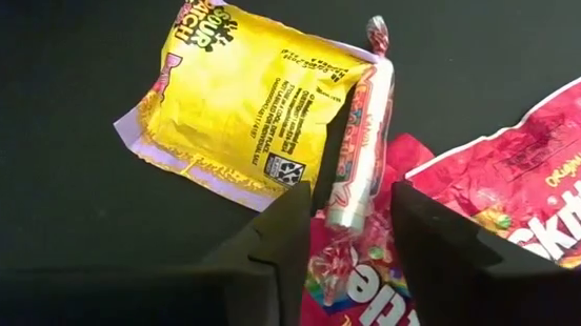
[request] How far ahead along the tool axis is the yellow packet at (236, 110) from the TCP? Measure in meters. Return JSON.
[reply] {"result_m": 0.014}
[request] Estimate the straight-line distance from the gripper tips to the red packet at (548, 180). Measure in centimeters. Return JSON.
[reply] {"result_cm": 6.1}
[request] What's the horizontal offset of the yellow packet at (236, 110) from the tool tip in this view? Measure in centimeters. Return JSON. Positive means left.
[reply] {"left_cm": 4.0}
